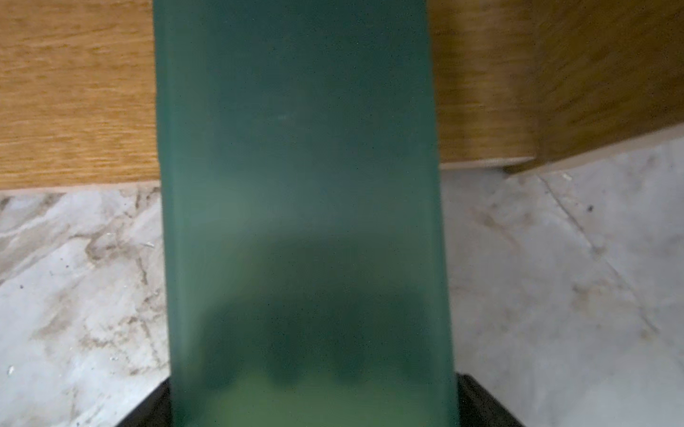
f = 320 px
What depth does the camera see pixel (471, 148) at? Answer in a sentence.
Pixel (471, 148) appears at a camera distance of 10.0 centimetres.
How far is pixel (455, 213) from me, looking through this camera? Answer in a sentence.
From the viewpoint of this photo, pixel (455, 213) is 12.0 centimetres away.
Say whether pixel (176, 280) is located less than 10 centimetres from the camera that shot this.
Yes.
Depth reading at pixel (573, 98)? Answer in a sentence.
Pixel (573, 98) is at a depth of 8.5 centimetres.
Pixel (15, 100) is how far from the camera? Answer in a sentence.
From the lens, pixel (15, 100) is about 10.8 centimetres away.
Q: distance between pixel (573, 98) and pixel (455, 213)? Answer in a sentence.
Going straight from pixel (573, 98) to pixel (455, 213) covers 4.8 centimetres.
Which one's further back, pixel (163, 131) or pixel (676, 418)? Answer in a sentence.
Of pixel (163, 131) and pixel (676, 418), the one sitting further away is pixel (676, 418).
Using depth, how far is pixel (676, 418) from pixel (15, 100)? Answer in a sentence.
Going straight from pixel (676, 418) to pixel (15, 100) covers 25.2 centimetres.
